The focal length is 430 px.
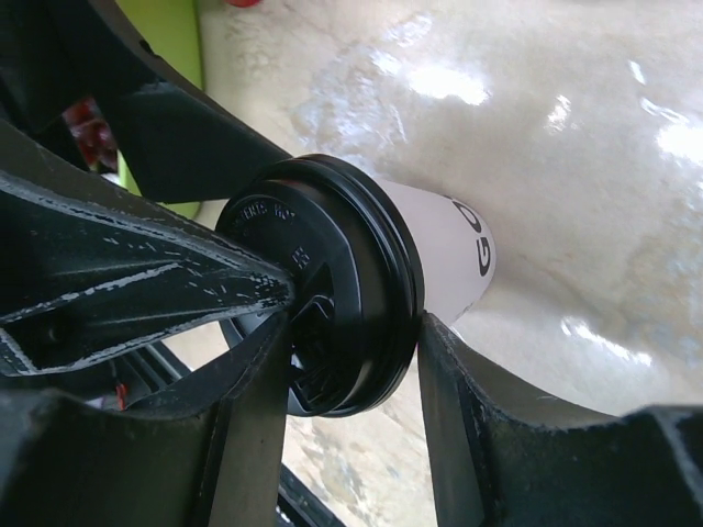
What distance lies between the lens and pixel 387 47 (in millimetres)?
244

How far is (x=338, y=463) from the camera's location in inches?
12.32

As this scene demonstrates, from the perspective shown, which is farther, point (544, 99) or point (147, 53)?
point (544, 99)

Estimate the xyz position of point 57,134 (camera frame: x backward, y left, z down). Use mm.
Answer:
(-161, 114, -51)

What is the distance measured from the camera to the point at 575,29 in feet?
0.60

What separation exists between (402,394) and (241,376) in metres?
0.19

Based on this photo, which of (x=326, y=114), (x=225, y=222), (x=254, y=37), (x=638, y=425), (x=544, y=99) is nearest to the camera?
(x=638, y=425)

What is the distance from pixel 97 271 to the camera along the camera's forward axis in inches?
4.72

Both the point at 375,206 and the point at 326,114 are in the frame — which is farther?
the point at 326,114

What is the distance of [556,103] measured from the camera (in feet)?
0.63

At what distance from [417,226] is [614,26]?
0.403ft

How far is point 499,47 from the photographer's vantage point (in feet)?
0.67

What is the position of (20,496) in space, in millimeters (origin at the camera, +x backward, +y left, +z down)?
(-33, 26, 18)

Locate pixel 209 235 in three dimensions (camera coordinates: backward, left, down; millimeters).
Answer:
(-124, 43, -10)

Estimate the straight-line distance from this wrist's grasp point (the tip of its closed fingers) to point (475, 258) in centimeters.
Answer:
6.9

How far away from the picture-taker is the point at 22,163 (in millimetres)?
98

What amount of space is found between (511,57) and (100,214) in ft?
0.61

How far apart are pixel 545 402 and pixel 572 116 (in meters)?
0.16

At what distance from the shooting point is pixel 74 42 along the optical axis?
0.510 ft

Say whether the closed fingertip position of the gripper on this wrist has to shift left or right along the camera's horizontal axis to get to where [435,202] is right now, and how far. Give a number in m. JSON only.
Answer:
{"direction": "right", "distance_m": 0.033}

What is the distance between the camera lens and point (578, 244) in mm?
194

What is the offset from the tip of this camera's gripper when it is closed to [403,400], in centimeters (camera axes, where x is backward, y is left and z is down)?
(-11.8, -2.8, 6.3)

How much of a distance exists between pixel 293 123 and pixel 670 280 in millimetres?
237

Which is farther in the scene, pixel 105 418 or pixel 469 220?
pixel 469 220

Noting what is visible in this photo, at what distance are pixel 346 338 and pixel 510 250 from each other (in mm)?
124

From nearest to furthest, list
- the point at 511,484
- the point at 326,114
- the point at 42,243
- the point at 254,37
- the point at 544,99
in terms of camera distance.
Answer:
the point at 511,484 < the point at 42,243 < the point at 544,99 < the point at 326,114 < the point at 254,37

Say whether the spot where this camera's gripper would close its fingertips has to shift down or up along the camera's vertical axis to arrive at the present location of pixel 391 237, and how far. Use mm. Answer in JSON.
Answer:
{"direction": "up", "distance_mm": 27}
